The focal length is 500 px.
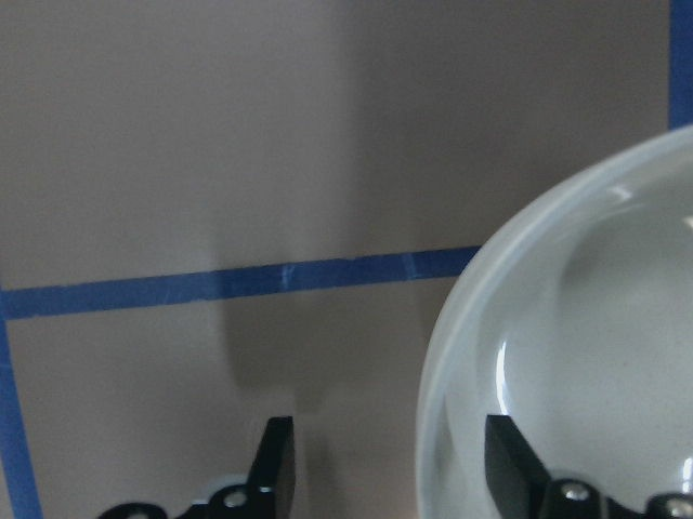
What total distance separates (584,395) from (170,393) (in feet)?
0.475

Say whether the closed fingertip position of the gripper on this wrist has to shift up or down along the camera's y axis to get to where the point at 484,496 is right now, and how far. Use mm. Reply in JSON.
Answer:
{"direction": "down", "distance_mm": 26}

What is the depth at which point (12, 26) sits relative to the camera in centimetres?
15.3

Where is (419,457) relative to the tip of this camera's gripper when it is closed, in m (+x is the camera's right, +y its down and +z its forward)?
(0.013, 0.013, 0.020)

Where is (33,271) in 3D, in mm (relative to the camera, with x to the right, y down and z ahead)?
(-104, 3, 166)

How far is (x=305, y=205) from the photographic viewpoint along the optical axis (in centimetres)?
16.8

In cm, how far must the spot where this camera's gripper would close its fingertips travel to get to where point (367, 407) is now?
2.2

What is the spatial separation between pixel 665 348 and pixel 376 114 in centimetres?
12.9

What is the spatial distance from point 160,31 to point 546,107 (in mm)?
127

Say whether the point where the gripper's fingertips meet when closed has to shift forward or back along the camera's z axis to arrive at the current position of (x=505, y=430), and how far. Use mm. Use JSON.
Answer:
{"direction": "back", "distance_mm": 19}

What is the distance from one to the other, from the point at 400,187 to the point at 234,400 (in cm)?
9.4

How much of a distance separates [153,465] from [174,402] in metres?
0.025

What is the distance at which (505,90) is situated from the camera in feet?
0.545

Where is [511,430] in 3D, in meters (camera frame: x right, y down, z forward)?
(0.045, 0.047, 0.140)

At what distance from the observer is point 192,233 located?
6.57 inches

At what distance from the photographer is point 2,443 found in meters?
0.174

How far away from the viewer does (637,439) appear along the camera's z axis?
17.9 centimetres

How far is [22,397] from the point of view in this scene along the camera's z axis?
0.172 meters

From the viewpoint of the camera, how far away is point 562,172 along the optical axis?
172 mm

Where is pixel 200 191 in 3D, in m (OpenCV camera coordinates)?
(-0.049, -0.023, 0.165)

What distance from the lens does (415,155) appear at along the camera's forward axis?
0.549ft

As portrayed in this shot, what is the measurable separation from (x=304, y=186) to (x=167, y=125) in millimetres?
48
